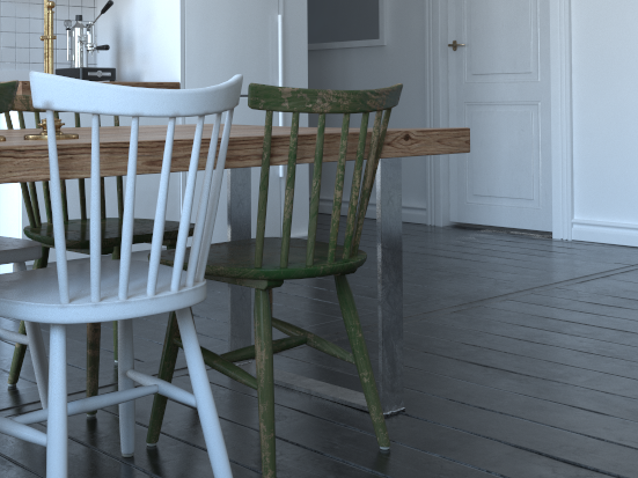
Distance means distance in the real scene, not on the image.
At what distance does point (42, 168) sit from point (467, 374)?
5.41ft

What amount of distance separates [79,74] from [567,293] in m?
2.29

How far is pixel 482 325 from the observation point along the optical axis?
365 cm

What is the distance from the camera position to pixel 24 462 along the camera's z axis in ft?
7.63

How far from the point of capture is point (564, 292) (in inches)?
167

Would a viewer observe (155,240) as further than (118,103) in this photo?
Yes

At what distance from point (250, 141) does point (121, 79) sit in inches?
117

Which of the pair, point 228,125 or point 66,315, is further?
point 228,125

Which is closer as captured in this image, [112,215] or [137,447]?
[137,447]

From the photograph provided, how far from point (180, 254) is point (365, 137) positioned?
0.54 metres

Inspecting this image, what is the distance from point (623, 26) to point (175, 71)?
8.08 ft

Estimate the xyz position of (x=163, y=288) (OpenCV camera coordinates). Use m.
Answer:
(-0.29, 0.09, 1.93)

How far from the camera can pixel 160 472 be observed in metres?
2.26

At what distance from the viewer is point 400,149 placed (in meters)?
2.38

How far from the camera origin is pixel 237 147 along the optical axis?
2038mm

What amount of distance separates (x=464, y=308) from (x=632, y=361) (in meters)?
0.87

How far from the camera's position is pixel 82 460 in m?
2.34

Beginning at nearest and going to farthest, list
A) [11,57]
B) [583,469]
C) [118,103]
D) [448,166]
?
[118,103], [583,469], [11,57], [448,166]

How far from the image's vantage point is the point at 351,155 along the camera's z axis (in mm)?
2266

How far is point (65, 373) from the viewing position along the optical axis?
183 centimetres

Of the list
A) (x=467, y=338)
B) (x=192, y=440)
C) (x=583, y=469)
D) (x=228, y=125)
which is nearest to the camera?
(x=228, y=125)

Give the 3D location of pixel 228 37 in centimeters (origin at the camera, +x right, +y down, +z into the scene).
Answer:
(-42, -93, 466)

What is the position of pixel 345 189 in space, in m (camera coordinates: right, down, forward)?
(0.18, -0.34, 7.02)
